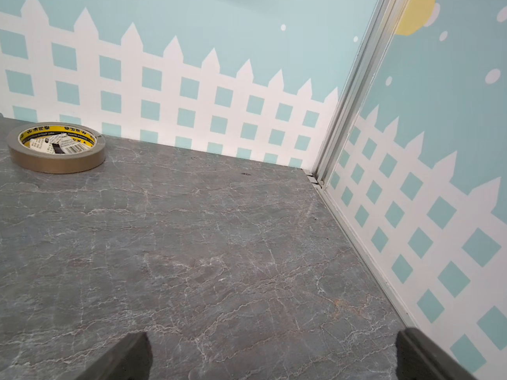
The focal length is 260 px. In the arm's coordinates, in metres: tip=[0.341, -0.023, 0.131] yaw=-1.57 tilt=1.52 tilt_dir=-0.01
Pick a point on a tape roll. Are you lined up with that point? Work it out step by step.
Tape roll: pixel (58, 147)
Spot straight below the gripper: below the image
Error right in the image ≈ -0.268 m
Error up in the image ≈ 0.271 m
Image right, in the arm's axes = (cos(yaw), sin(yaw)) = (cos(-1.57), sin(-1.57)) = (0.001, -1.000)
Image up, in the arm's axes = (-sin(yaw), cos(yaw)) = (1.000, 0.001)
Move = error right × image right + error up × image up = -0.268 × (0.001, -1.000) + 0.271 × (1.000, 0.001) = (0.271, 0.268) m
New position = tip + move = (0.341, -0.023) + (0.271, 0.268) = (0.612, 0.245) m
Length of the move = √(0.271² + 0.268²) = 0.381 m
Lined up (within 0.02 m)? 0.381 ≥ 0.02, so no
